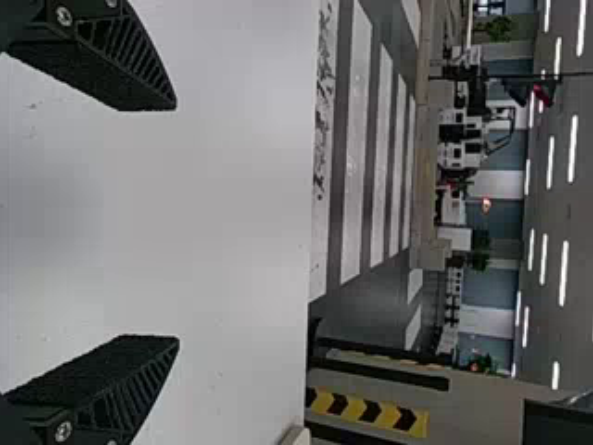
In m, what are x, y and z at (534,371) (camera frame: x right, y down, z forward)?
(5.573, 3.502, 9.002)

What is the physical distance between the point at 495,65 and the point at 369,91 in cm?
1071.7

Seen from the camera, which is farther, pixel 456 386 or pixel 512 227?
pixel 512 227

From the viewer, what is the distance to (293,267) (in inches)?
20.77

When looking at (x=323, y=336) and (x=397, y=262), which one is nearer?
(x=323, y=336)

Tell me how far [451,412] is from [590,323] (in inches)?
191.62

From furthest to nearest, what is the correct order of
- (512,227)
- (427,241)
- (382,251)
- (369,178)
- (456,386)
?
(512,227) > (427,241) > (382,251) > (369,178) > (456,386)

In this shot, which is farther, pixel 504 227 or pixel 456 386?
pixel 504 227

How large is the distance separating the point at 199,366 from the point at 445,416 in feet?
7.116

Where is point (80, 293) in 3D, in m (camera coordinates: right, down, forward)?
(-0.130, 0.043, 0.251)

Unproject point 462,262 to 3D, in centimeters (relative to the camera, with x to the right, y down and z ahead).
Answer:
(510.8, 122.9, 1204.8)

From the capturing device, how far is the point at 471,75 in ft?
25.939

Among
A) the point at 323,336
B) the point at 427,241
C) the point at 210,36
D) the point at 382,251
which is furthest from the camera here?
the point at 427,241

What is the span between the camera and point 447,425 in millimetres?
2019

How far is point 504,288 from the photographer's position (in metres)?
11.721

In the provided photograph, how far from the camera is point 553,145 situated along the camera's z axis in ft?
28.250

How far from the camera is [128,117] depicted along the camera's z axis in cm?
27.6

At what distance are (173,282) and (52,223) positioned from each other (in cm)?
10.9

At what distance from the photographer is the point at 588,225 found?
5.956 metres

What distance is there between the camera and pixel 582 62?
6701 millimetres

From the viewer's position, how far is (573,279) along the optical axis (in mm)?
6600

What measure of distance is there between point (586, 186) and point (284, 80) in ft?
24.231

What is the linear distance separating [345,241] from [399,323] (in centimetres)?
311.6
